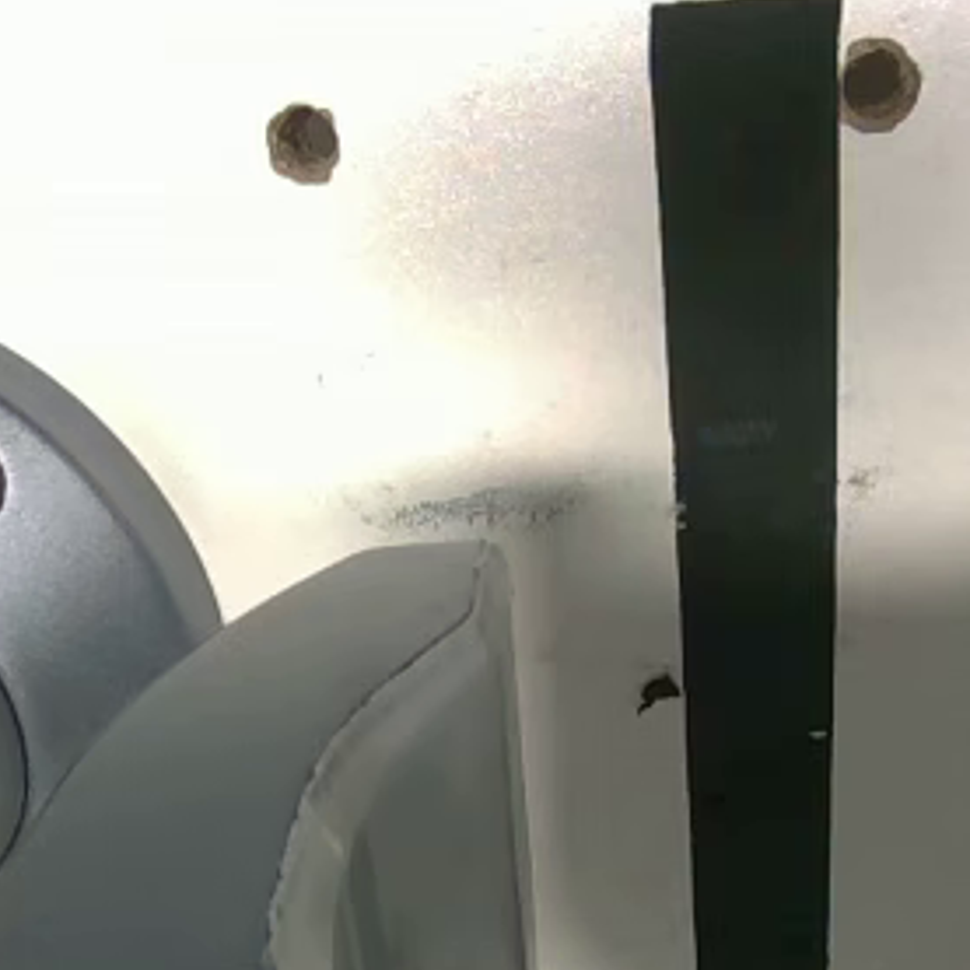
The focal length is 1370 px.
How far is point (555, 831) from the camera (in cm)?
20.3
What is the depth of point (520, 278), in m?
0.162
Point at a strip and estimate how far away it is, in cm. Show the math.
Position in the image: (754, 509)
Opposite edges: (679, 513), (836, 514)
Span in pixels = √((836 - 679)² + (514 - 513)²) = 157 px
Physical span ≈ 2.0 cm
Distance from the camera = focal length · physical span / span in pixels = 1370 · 2.0 / 157 = 17.5 cm
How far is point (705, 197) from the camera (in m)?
0.154
